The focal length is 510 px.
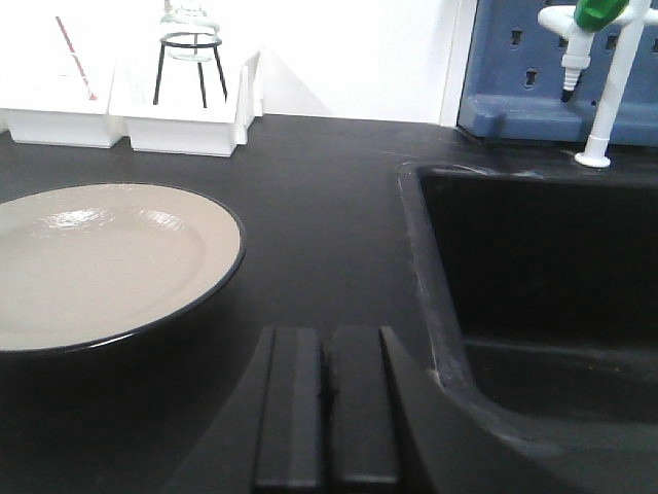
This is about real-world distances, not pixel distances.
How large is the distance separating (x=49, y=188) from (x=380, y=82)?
0.498 m

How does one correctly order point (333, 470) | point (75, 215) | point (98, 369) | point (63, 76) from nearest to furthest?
point (333, 470)
point (98, 369)
point (75, 215)
point (63, 76)

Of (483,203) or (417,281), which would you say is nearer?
(417,281)

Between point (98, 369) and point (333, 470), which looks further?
point (98, 369)

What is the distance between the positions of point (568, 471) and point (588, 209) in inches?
18.31

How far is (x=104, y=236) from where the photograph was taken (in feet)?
1.372

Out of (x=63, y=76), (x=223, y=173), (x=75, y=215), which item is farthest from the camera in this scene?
(x=63, y=76)

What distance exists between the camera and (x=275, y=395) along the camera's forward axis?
90 mm

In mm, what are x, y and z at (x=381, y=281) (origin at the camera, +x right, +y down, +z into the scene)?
(45, 43, 432)

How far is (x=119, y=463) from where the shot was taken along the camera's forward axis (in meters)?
0.271

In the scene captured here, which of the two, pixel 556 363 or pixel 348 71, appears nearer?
pixel 556 363

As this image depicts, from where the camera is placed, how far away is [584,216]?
64.4 cm

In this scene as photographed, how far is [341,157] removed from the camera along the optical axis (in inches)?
26.85

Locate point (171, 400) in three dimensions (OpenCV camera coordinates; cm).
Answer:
(-9.5, 10.2, 30.9)

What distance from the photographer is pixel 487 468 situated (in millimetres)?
68

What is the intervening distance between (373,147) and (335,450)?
26.07 inches

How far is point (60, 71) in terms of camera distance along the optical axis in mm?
740

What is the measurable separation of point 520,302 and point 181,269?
499 millimetres

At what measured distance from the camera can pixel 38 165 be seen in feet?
2.042

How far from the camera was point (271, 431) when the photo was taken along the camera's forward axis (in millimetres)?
81

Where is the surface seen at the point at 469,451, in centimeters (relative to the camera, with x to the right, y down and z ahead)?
(2.0, 3.1, 7.3)

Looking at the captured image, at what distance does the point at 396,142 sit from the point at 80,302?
0.508m

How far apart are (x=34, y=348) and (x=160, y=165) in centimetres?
39.6
